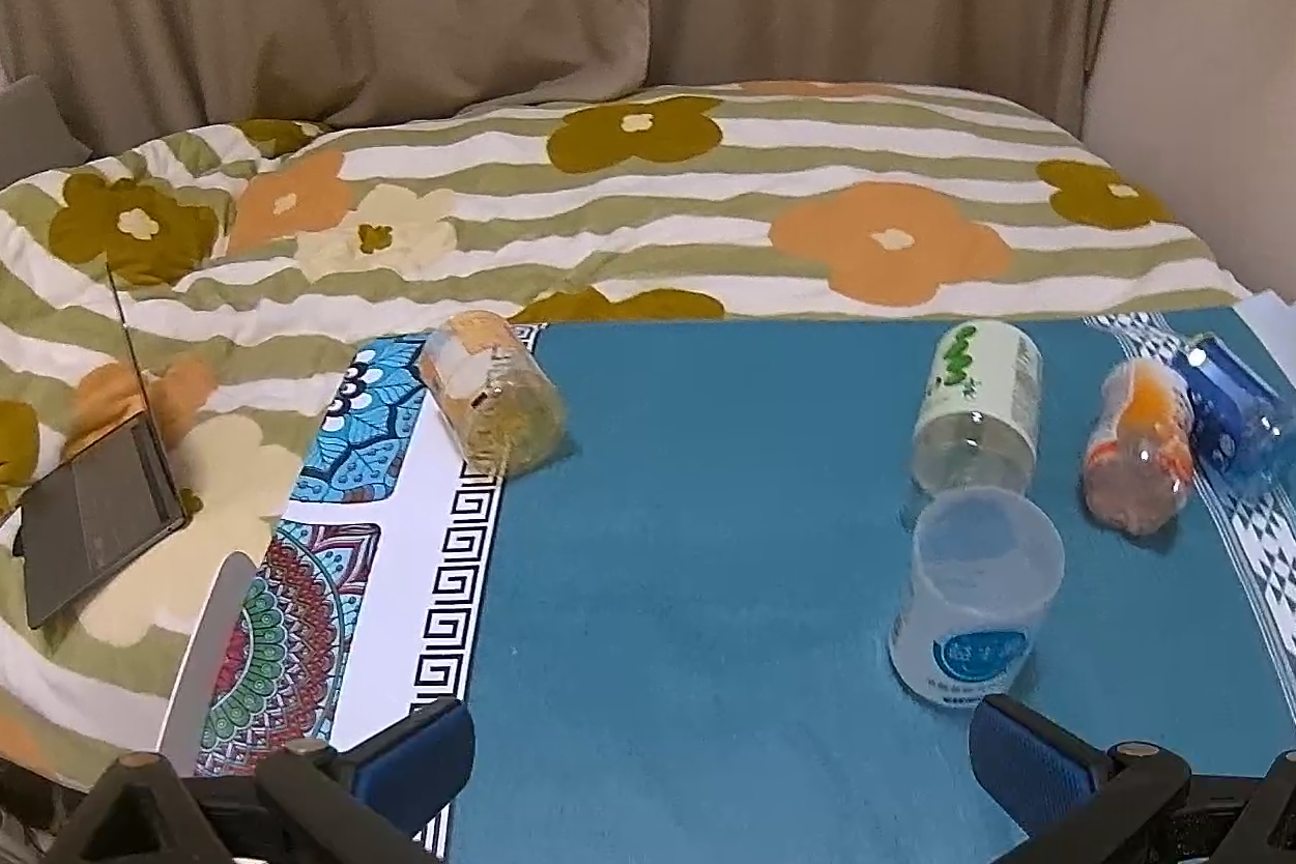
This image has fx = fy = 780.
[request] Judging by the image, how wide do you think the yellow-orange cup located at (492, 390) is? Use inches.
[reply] 2.2 inches
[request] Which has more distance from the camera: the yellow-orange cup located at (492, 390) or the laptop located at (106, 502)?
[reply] the laptop
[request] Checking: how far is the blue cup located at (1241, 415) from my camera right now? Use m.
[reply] 0.353 metres
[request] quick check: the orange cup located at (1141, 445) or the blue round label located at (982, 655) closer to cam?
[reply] the blue round label
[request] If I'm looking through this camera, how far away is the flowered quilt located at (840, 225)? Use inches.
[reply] 35.4 inches
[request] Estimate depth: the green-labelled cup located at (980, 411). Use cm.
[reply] 33.5 centimetres
